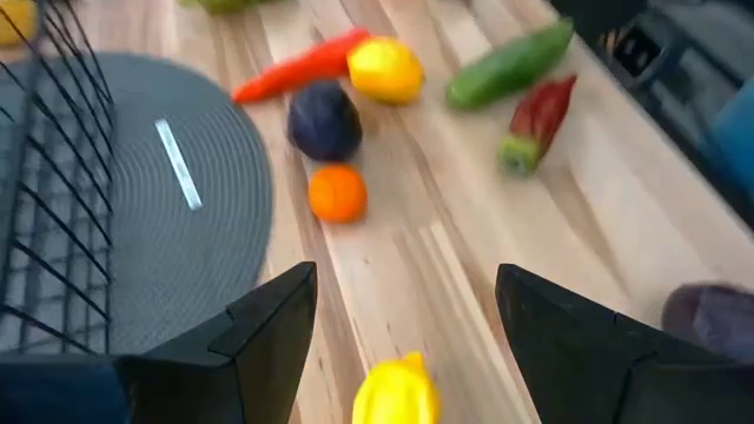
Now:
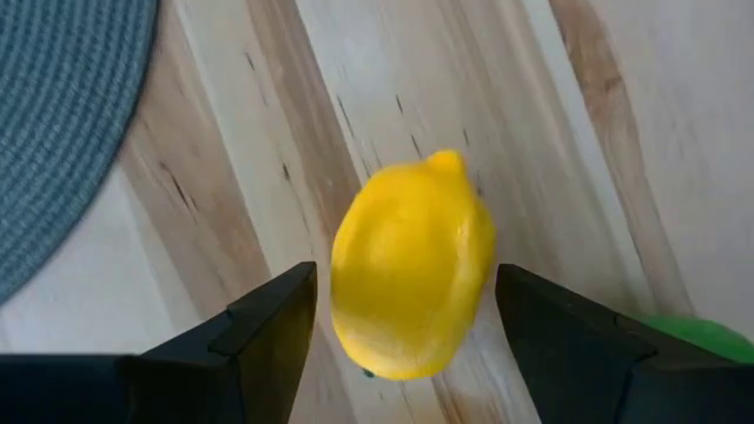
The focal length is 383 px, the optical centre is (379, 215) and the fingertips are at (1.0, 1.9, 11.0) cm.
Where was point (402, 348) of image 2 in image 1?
out of view
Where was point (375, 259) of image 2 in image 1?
[374, 418]
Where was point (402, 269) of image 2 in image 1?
[389, 422]
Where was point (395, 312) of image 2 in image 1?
out of view
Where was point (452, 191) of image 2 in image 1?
[417, 374]
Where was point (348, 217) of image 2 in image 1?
[358, 394]
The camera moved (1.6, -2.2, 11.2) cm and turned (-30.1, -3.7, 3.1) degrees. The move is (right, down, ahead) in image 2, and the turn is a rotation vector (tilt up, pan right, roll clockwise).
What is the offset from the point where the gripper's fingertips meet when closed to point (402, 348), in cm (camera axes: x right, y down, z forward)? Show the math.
In image 1: out of view, so can't triangulate
Estimated depth ≈ 10.5 cm
Right of the camera = (x − centre x) × depth / focal length = (402 − 379) × 10.5 / 383 = 0.6 cm
Down from the camera = (y − centre y) × depth / focal length = (348 − 215) × 10.5 / 383 = 3.6 cm
From the fingertips = (right, down, depth) − fingertips = (0.6, 3.6, 10.5) − (1.0, 1.9, 11.0) = (-0.4, 1.7, -0.5) cm
If I closed now, would that point be between the fingertips? maybe
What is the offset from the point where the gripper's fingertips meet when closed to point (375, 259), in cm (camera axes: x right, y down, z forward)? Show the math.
In image 1: (374, 418)
Lens distortion: small
With the camera's turn undone = (374, 418) rotated by (30.1, 3.7, -3.1) degrees = (403, 200)
Disparity in y = 200 − 259 = -59 px
Pixels from centre = 200 − 215 = -15 px
Depth = (focal length × move down − pixels from centre × move ahead) / disparity = (383 × (-2.2) − (-15) × 11.2) / (-59) = (-842.6 − (-168)) / (-59) = -674.6 / (-59) = 11.4 cm
Right of the camera = (x − centre x) × depth / focal length = (375 − 379) × 11.4 / 383 = -0.1 cm
Down from the camera = (y − centre y) × depth / focal length = (259 − 215) × 11.4 / 383 = 1.3 cm
From the fingertips = (right, down, depth) − fingertips = (-0.1, 1.3, 11.4) − (1.0, 1.9, 11.0) = (-1.1, -0.6, 0.4) cm
If I closed now, would that point be between the fingertips? maybe
